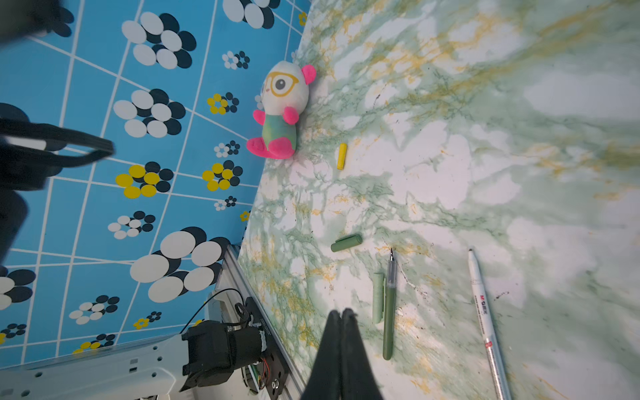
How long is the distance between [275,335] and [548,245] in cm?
45.9

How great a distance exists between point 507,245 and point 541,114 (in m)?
0.118

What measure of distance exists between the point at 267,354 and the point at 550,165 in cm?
51.5

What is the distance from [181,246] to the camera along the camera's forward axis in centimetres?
60.5

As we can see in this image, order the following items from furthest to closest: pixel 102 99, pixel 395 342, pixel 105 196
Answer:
1. pixel 105 196
2. pixel 102 99
3. pixel 395 342

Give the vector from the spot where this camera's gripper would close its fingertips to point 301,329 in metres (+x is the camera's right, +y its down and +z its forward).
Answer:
(-0.064, 0.173, 0.300)

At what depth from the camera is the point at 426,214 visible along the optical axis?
0.268m

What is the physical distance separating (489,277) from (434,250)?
0.056m

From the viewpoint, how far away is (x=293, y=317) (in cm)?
41.6

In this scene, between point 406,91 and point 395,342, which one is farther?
point 406,91

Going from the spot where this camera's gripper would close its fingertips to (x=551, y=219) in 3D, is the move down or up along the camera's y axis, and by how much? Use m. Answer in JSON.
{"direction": "up", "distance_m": 0.030}

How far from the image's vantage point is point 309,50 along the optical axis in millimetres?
520

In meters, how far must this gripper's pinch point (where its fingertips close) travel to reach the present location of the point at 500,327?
0.195

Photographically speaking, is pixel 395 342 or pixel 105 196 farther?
pixel 105 196

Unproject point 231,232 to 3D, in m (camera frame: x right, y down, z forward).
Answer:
(-0.327, 0.111, 0.680)

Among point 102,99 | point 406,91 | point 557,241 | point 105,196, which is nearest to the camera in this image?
point 557,241

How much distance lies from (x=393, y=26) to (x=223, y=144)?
475mm

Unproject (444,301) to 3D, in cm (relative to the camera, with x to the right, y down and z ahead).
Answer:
(11.3, 10.8, 24.0)

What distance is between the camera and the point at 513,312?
19.9 cm

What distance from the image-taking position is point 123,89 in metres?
0.445

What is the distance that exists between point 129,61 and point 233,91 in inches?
7.59

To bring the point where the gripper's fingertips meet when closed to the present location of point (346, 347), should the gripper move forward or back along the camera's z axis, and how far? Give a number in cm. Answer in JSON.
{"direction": "back", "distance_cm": 2.5}

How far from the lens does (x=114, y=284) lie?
538 millimetres

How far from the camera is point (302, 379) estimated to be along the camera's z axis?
5.8 centimetres

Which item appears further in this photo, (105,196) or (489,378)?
(105,196)

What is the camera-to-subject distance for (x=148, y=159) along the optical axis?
1.652 feet

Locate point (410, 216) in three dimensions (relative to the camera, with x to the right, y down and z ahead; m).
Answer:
(0.091, 0.027, 0.281)
